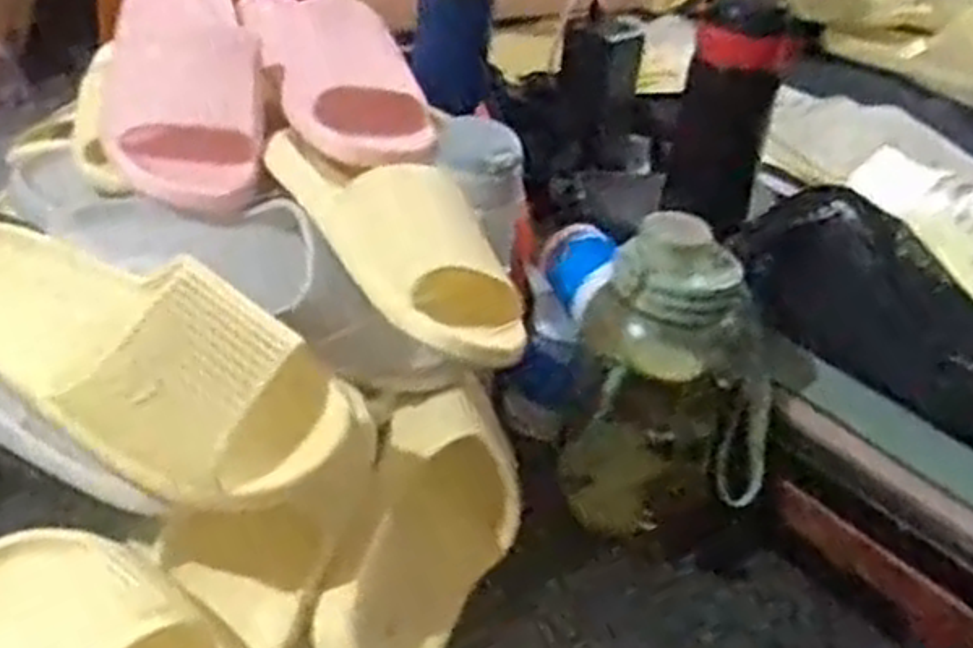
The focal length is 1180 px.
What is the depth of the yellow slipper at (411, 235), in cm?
71.9
